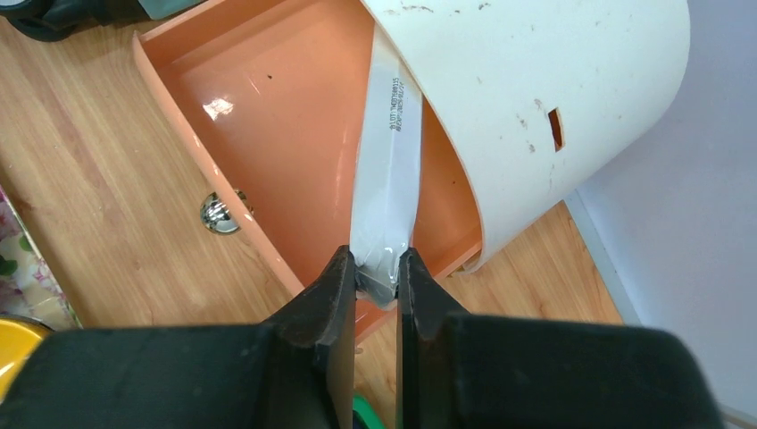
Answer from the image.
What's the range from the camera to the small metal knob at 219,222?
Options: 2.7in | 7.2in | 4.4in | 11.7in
7.2in
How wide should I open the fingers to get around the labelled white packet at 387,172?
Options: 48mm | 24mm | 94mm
24mm
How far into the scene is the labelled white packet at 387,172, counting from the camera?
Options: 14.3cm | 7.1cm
14.3cm
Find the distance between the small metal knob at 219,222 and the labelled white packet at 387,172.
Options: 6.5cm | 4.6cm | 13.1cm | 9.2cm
9.2cm
